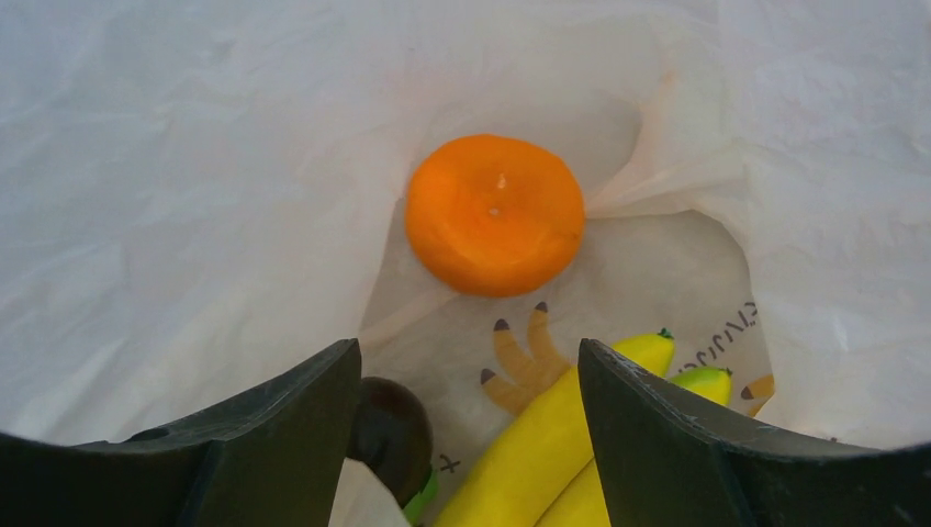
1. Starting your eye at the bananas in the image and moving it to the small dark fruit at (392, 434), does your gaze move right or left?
Left.
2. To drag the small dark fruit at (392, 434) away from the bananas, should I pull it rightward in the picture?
No.
